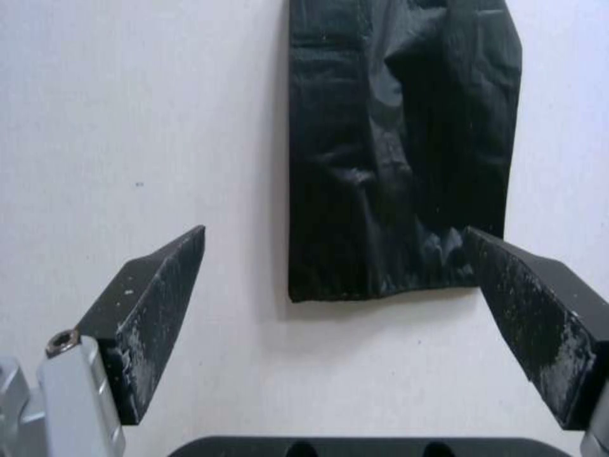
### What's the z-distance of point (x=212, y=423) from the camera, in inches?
15.2 inches

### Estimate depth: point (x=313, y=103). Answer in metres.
0.315 metres

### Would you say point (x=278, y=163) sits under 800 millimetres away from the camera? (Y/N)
Y

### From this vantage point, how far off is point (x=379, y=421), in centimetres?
43.1 centimetres

